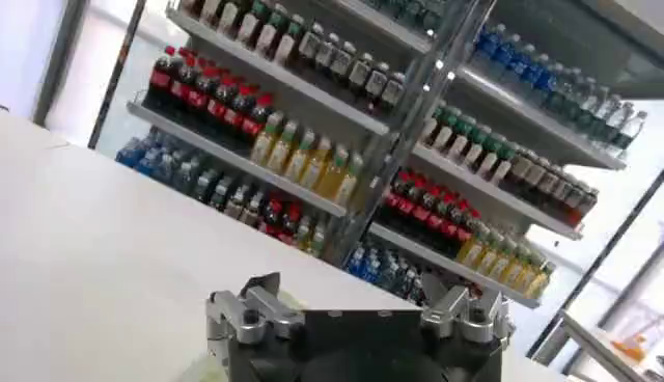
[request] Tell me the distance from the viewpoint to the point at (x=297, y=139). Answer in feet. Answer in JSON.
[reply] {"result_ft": 4.4}
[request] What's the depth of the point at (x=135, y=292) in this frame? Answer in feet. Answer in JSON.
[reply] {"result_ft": 1.2}
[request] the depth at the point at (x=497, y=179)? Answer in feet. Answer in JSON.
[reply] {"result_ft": 4.6}
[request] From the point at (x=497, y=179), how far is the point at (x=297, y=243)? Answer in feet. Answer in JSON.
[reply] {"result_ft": 2.8}
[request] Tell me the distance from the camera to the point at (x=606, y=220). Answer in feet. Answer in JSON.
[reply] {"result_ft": 7.1}
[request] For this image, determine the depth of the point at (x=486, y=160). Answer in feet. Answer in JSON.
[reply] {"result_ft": 4.6}
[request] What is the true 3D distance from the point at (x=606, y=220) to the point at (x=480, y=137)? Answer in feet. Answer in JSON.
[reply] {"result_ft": 4.7}
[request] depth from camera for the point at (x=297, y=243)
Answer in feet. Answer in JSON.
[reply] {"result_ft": 4.5}
